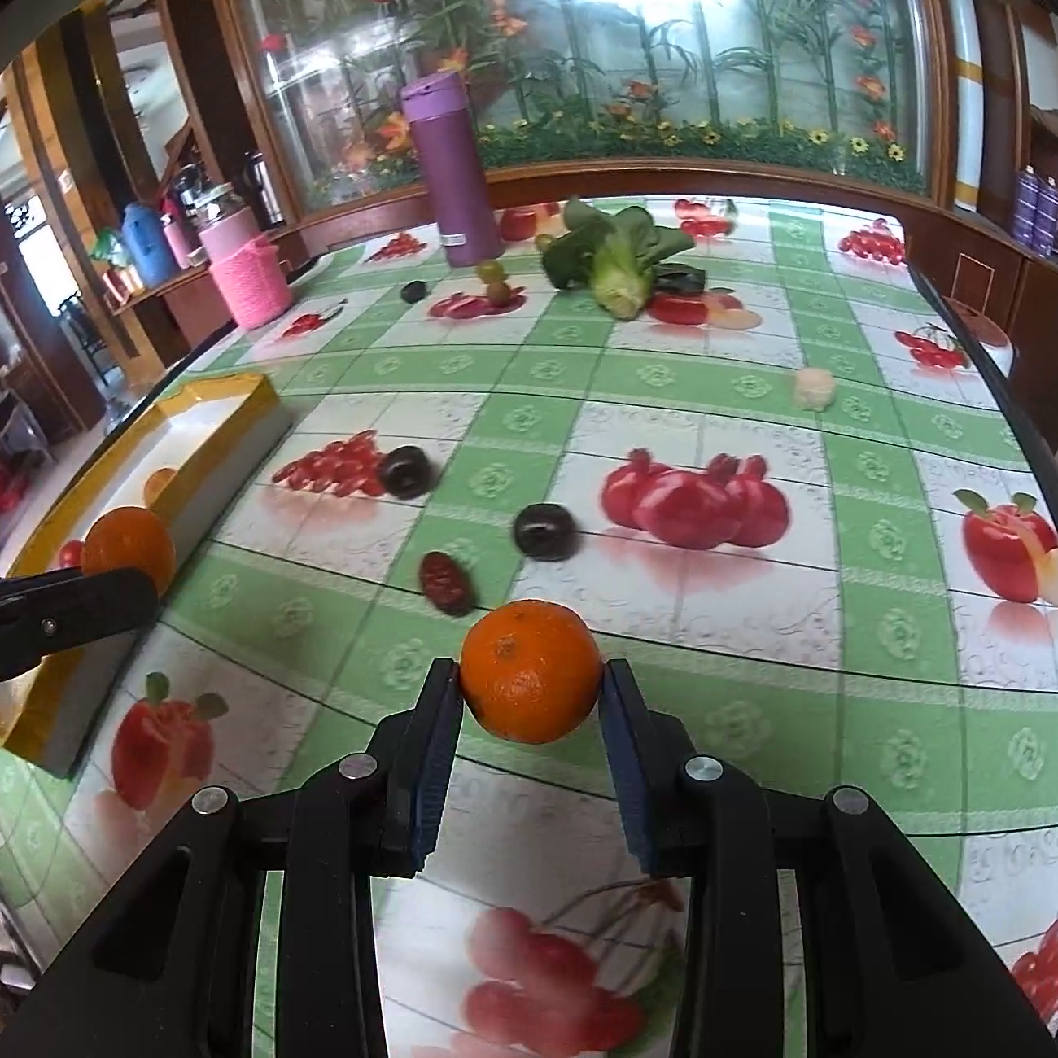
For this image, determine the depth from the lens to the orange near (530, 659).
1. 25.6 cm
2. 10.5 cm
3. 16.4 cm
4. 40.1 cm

2.

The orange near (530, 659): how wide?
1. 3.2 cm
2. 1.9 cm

1.

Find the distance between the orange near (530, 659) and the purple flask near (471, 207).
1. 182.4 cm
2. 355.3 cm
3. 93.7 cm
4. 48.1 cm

4.

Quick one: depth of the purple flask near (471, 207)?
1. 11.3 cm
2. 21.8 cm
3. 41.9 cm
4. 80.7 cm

3.

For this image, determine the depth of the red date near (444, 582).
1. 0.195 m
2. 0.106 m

1.

